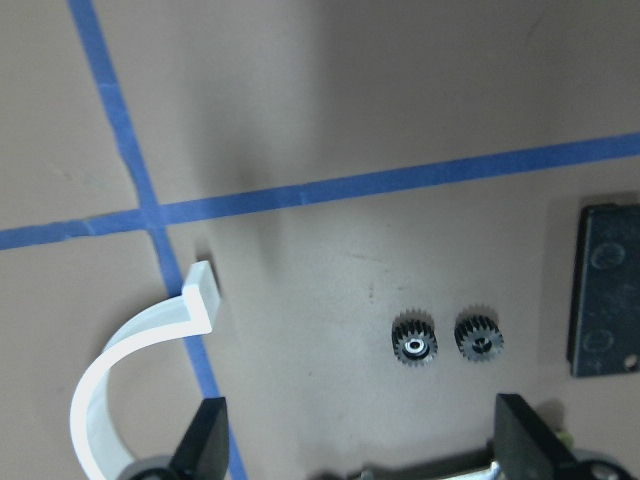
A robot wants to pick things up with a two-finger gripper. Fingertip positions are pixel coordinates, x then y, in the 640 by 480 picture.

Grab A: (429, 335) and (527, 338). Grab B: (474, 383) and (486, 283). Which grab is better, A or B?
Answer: B

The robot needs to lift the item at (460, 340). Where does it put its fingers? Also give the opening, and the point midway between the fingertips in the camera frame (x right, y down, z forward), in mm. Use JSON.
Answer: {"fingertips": [[459, 296], [497, 375]], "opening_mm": 53, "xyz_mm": [78, 48, 231]}

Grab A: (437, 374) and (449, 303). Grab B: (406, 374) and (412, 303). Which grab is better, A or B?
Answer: B

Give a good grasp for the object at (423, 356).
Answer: [[409, 288], [417, 386]]

